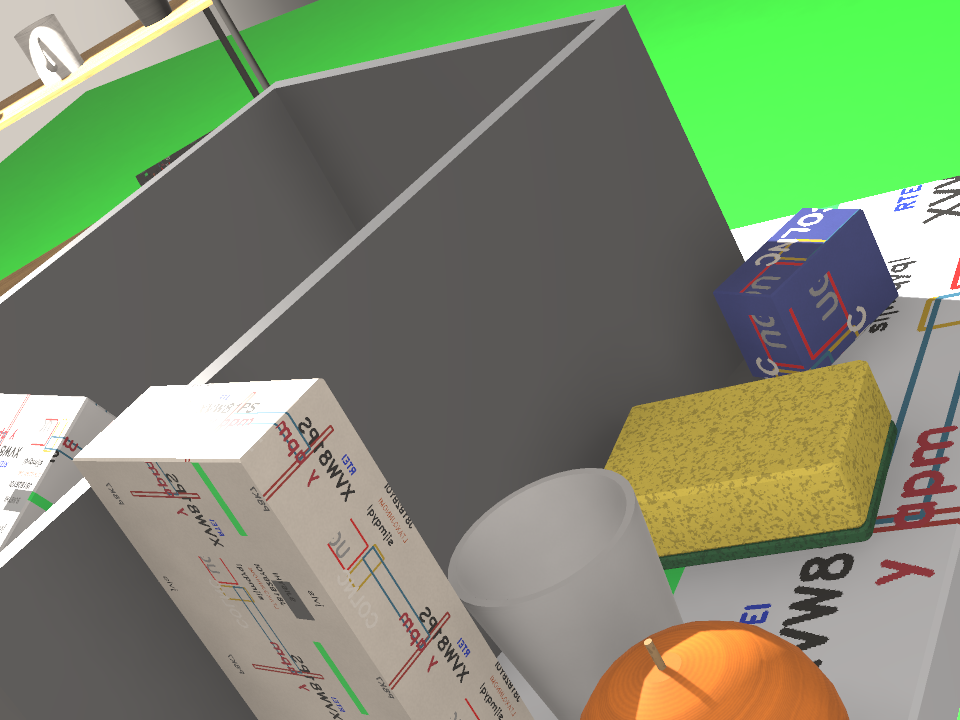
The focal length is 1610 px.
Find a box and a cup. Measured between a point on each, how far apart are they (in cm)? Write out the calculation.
Box: pixel (807, 292), depth ≈ 69.0 cm
Cup: pixel (578, 608), depth ≈ 50.3 cm
Gap across the image ≈ 15.3 cm
Depth gap = 69.0 - 50.3 = 18.7 cm
Total distance = sqrt(gap across the image^2 + depth gap^2) = sqrt(15.3^2 + 18.7^2) = 24.2 cm
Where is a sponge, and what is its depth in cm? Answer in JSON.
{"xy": [760, 465], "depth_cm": 59.7}
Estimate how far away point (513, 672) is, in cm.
62.6
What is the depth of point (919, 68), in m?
2.876
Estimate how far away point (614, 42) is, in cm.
68.5
